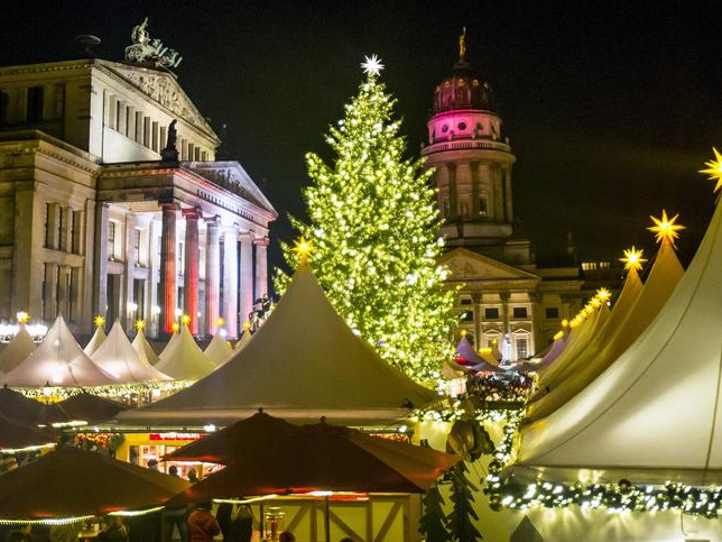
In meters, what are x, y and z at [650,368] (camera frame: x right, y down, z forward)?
(2.82, 0.95, 8.43)

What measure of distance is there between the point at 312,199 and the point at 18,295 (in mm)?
21475

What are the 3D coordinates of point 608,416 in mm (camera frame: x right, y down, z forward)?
(2340, 1379, 8202)

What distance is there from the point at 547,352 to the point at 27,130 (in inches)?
1131

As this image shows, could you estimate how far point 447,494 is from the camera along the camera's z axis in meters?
15.1

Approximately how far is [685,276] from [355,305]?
17942 mm

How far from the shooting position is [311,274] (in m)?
13.9

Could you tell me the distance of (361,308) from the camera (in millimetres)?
26674

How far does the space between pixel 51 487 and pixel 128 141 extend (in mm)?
46617

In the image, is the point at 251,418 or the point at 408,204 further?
the point at 408,204

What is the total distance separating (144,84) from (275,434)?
160 feet

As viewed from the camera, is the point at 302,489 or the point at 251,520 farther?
the point at 251,520

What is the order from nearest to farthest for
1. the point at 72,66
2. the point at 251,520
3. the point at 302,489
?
the point at 302,489
the point at 251,520
the point at 72,66

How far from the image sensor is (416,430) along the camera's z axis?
16.8 metres

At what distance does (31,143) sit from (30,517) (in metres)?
37.9

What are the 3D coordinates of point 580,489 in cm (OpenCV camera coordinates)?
(212, 212, 840)

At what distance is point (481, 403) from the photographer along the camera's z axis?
17873 millimetres

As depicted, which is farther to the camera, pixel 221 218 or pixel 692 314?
pixel 221 218

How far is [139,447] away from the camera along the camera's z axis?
612 inches

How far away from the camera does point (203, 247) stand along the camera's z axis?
56808 millimetres

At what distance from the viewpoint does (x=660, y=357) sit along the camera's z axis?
8.44 m

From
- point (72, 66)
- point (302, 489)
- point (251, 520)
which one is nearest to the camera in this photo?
point (302, 489)

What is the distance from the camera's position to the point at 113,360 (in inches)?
1090
